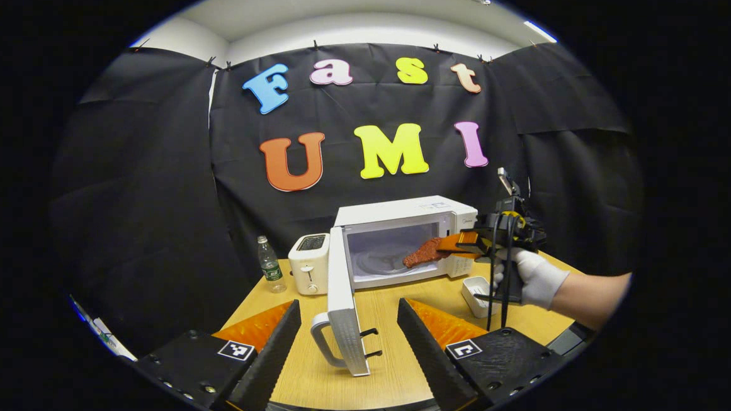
Query: Can you tell how far the spot at 289,88 is from the camera?
Result: 0.793 metres
Query: Can you tell how far the spot at 424,92 is from the camera?
Result: 0.898 metres
Query: Can you tell how far the plastic bottle at 270,265 is from the camera?
Result: 0.520 metres
Query: Can you tell how far the spot at 454,216 is from the camera?
Result: 0.498 metres
Query: Can you tell how far the white toaster at 309,263 is from the camera?
Result: 0.511 metres
Query: Can you tell how far the spot at 482,209 is from the camera?
Result: 1.006 metres
Query: Find the distance between the spot at 469,197 and the camera.
Result: 0.997 metres
